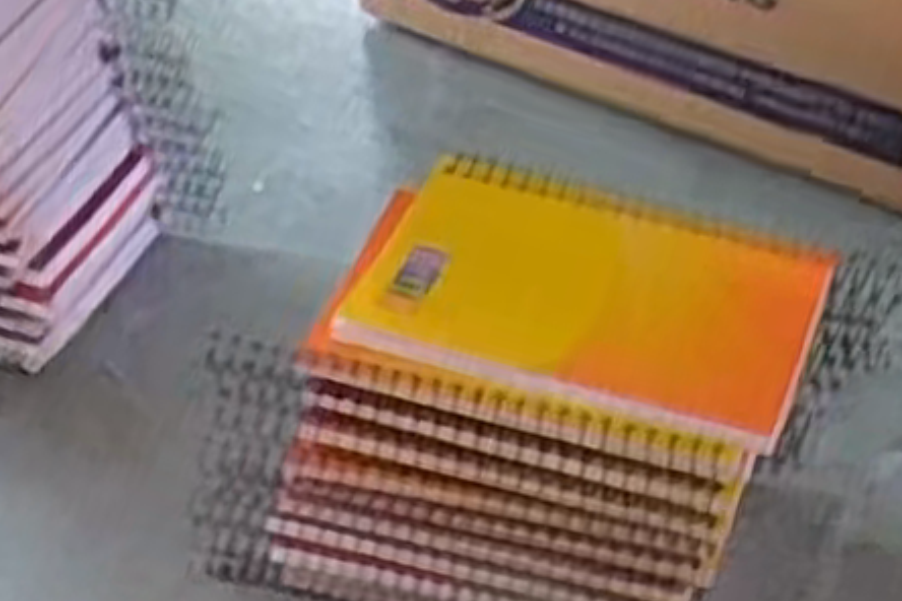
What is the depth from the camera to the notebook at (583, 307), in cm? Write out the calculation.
Edge pixels: (378, 247), (807, 362)
Physical span parallel to the image plane ≈ 13.0 cm
Span in pixels = √((807 − 378)² + (362 − 247)²) = 444 px
Focal length ≈ 1520 px
Depth = focal length × physical span / span in pixels = 1520 × 13.0 / 444 = 44.5 cm
